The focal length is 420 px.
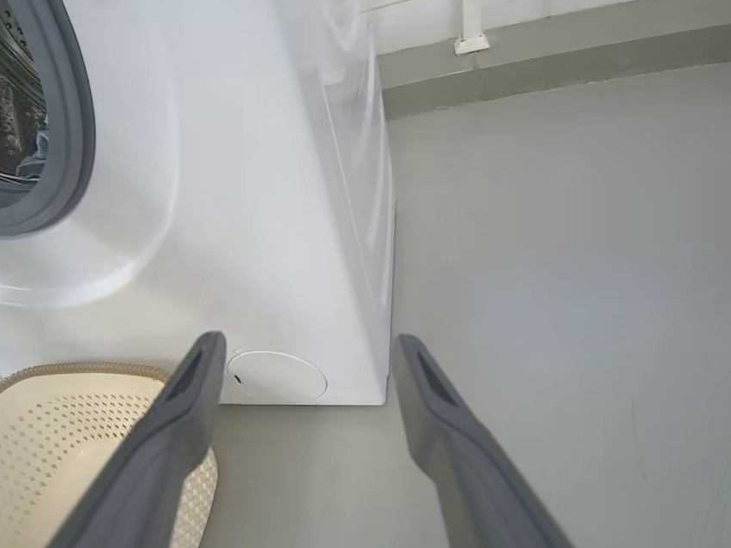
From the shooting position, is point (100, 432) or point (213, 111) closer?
point (213, 111)

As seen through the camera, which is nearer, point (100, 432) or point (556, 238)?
point (100, 432)

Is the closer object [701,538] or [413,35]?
[701,538]

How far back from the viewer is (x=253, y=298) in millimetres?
344

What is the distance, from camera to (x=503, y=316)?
54.6cm

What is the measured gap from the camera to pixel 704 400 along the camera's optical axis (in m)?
0.437

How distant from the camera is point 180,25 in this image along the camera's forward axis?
0.197 metres

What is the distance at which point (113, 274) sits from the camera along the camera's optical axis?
13.77 inches

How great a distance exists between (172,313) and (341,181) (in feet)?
0.666

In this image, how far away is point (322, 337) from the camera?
1.241ft

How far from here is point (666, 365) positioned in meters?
0.468

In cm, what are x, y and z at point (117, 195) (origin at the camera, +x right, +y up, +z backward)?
(-19.2, 6.1, -29.7)

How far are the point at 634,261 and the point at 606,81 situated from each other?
49.9cm

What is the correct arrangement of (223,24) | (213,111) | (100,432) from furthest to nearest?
1. (100,432)
2. (213,111)
3. (223,24)

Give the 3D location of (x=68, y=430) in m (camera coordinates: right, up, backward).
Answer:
(-0.386, -0.206, -0.486)

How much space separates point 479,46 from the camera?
0.939m

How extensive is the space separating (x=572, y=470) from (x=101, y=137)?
1.588 feet

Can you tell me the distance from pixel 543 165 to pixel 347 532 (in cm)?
62.4

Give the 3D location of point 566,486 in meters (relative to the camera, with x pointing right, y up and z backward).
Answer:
(0.179, -0.191, -0.402)

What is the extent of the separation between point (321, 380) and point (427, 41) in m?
0.881

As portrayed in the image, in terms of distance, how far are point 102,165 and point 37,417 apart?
0.382 metres

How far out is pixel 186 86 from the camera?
0.718 ft

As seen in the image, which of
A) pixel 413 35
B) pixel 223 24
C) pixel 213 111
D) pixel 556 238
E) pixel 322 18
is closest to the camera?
pixel 223 24
